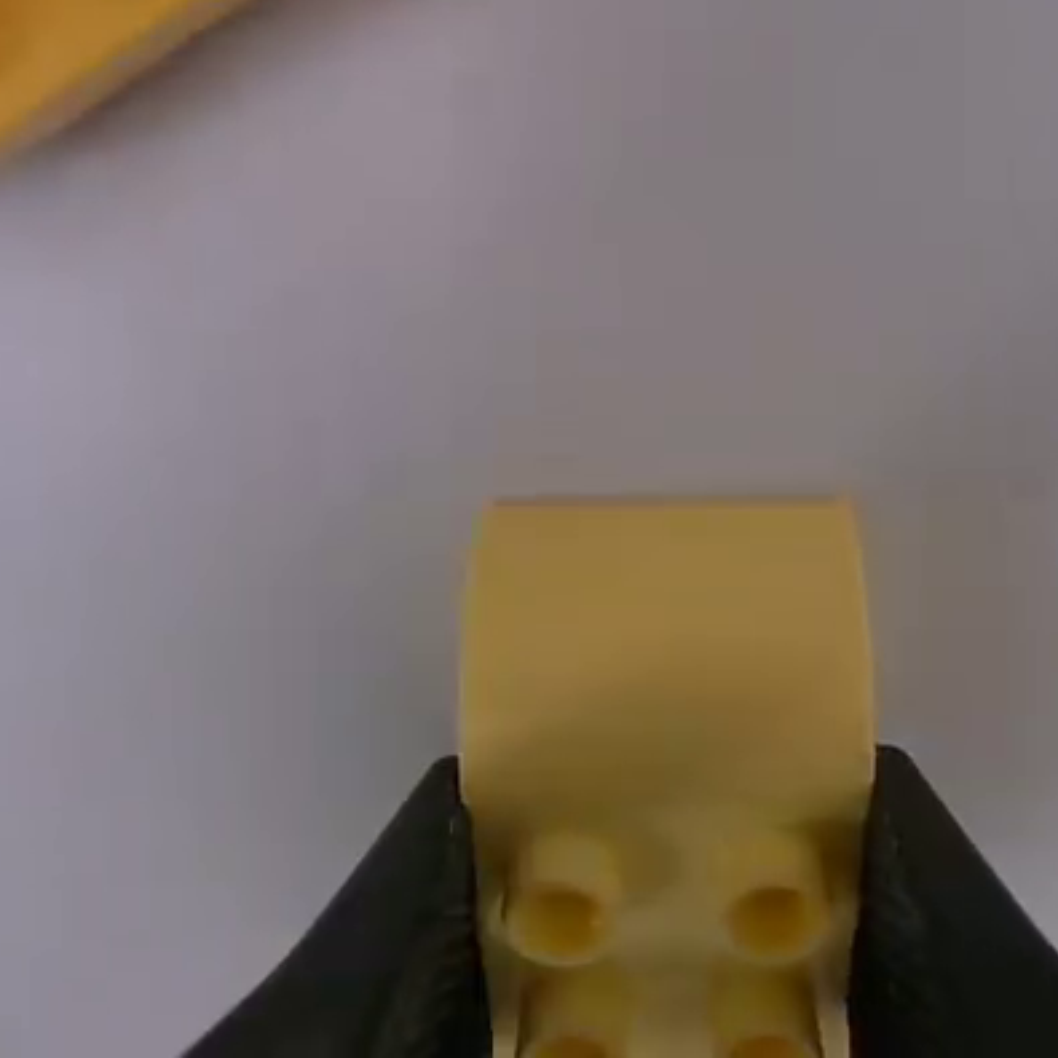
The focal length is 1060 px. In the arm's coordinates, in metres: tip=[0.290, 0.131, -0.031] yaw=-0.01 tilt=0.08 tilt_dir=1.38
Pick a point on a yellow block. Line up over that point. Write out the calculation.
Yellow block: at (668, 657)
Where the gripper would land: (675, 812)
Error right in the picture ≈ 0.000 m
Error up in the picture ≈ 0.021 m
Picture right, in the arm's axes = (cos(yaw), sin(yaw)) = (cos(-0.01), sin(-0.01)) = (1.000, -0.010)
Picture up, in the arm's axes = (-sin(yaw), cos(yaw)) = (0.010, 1.000)
Move = error right × picture right + error up × picture up = 0.000 × (1.000, -0.010) + 0.021 × (0.010, 1.000) = (0.000, 0.021) m
Target = tip + move = (0.290, 0.131) + (0.000, 0.021) = (0.290, 0.152) m
Length of the move = √(0.000² + 0.021²) = 0.021 m
Lined up to begin with (within 0.02 m)? 0.021 ≥ 0.02, so no
